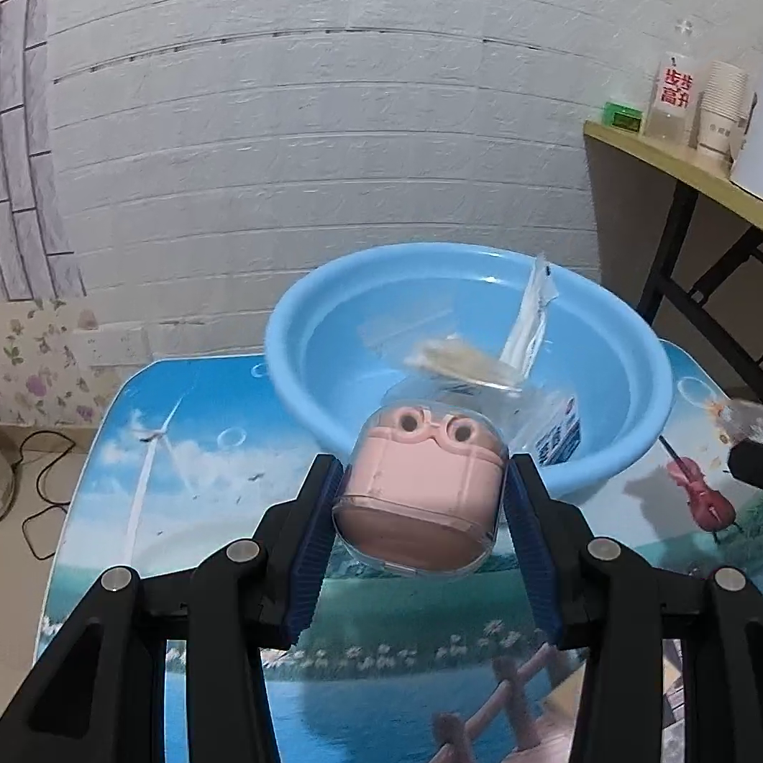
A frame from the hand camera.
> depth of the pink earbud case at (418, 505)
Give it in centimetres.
9.5cm
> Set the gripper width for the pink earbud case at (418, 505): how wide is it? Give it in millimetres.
38mm
